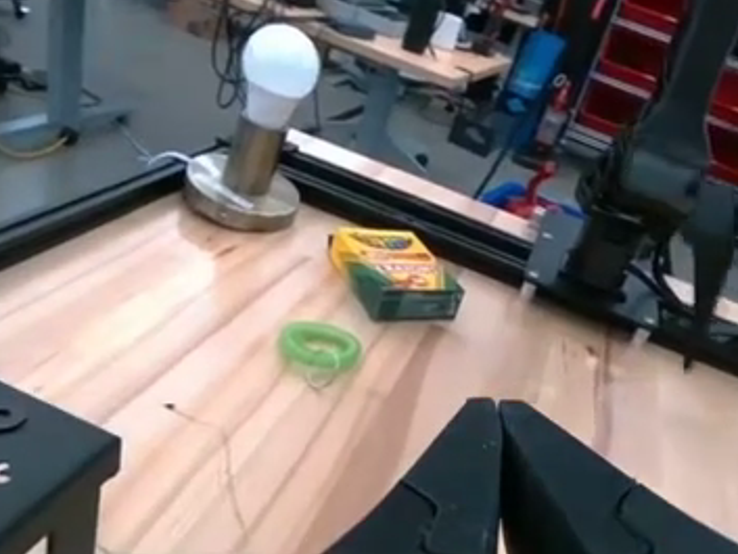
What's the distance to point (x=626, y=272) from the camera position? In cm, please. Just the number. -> 58.6
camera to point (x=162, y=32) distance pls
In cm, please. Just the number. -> 430.6
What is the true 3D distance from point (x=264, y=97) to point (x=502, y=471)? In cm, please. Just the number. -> 49.4
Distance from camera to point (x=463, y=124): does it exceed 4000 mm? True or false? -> false
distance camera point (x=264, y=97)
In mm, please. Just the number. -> 541
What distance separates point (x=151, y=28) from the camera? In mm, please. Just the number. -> 4327
